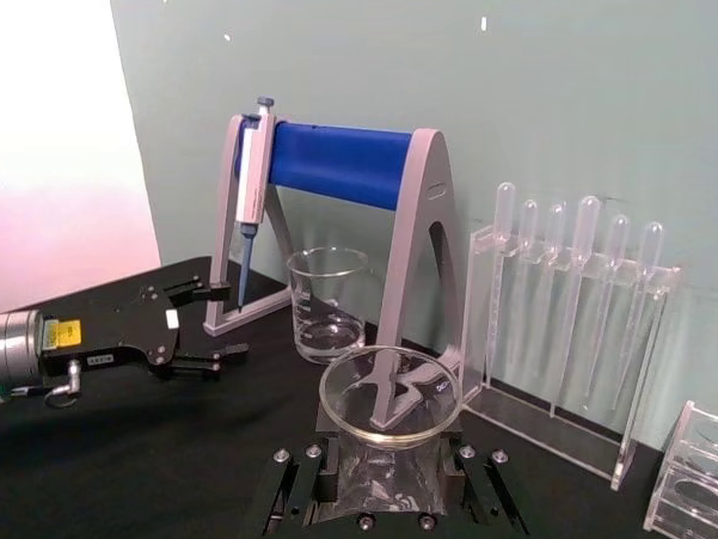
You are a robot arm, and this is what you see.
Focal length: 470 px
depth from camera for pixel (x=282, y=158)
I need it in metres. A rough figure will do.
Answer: Roughly 0.51 m
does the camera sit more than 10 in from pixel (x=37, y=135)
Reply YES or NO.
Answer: YES
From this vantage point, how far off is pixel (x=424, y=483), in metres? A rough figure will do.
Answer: Roughly 0.14 m
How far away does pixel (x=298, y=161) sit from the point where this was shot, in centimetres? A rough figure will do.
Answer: Roughly 49 cm
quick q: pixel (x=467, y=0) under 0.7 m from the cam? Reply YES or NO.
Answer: YES
